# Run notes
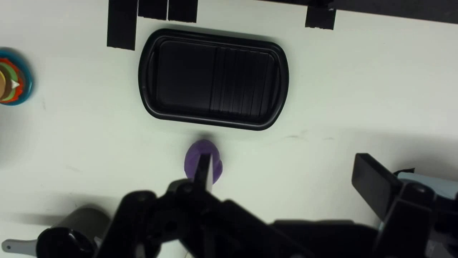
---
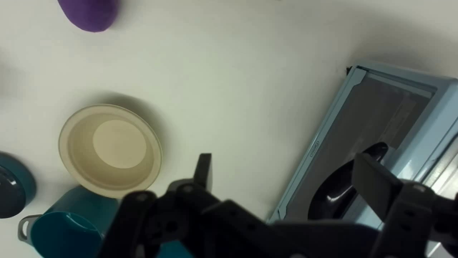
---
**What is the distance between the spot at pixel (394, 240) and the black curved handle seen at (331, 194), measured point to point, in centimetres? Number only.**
18.2

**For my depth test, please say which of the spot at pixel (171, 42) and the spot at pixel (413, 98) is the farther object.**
spot at pixel (171, 42)

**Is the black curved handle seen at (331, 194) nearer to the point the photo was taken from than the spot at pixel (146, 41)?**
yes

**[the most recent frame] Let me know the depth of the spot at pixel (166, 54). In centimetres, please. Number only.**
38.7

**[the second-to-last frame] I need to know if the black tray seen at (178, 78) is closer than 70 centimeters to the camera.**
yes

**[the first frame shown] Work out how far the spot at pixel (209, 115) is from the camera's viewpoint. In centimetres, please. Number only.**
48.2

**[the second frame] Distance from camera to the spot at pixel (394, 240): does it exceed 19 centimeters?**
no

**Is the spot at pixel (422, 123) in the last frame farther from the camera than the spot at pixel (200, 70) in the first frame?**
no

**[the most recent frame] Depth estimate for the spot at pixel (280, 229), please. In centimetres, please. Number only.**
9.1

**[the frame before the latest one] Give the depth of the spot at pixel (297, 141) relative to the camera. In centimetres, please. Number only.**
50.7

